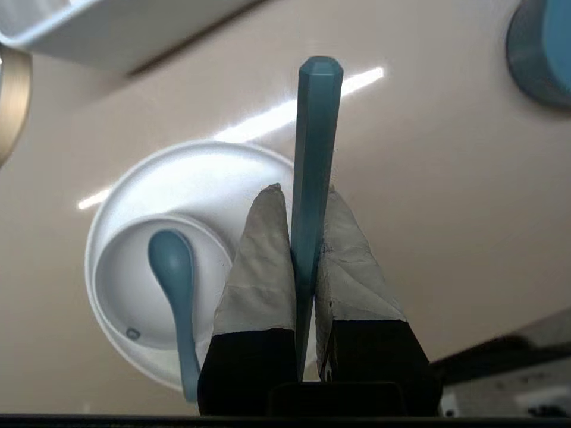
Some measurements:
Looking through the camera, the blue spoon at column 171, row 264 is about 0.325 meters away.
In the real scene, pixel column 27, row 116 and the blue spoon at column 171, row 264 are separated by 0.188 meters, point to point.
Pixel column 250, row 46 lies at roughly 0.337 meters from the camera.
The straight-line distance between the white plate at column 203, row 172 and the bowl at column 131, row 297 is 0.124 meters.
Along the camera's viewing axis, the white plate at column 203, row 172 is 0.341 meters out.
Pixel column 125, row 76 has a depth from the camera of 0.335 meters.
The distance from the camera to the bowl at column 131, row 297 is 0.323 meters.
